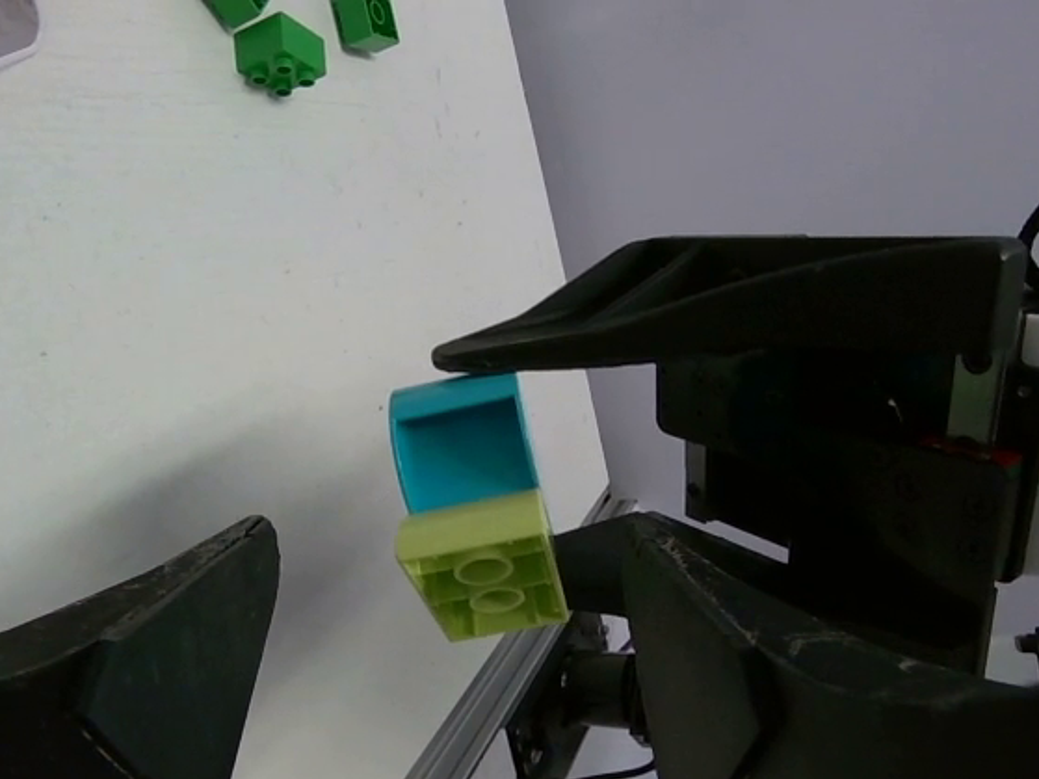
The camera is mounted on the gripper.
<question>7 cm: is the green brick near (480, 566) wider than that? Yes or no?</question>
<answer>no</answer>
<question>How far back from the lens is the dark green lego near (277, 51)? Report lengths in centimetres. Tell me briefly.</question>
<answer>Approximately 34.7 cm.</answer>
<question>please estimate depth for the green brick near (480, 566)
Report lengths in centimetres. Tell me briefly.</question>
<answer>Somewhere near 16.5 cm.</answer>
